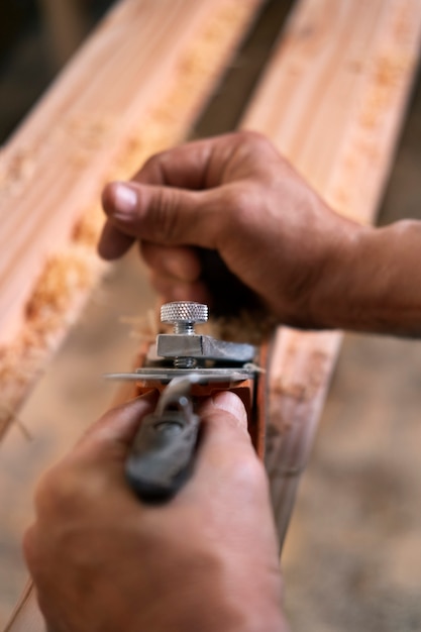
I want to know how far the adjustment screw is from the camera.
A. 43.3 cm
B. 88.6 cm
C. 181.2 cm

A. 43.3 cm

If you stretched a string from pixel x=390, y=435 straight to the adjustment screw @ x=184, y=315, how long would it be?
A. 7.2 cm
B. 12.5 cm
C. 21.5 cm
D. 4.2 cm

C. 21.5 cm

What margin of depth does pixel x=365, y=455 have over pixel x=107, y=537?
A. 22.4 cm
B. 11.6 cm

A. 22.4 cm

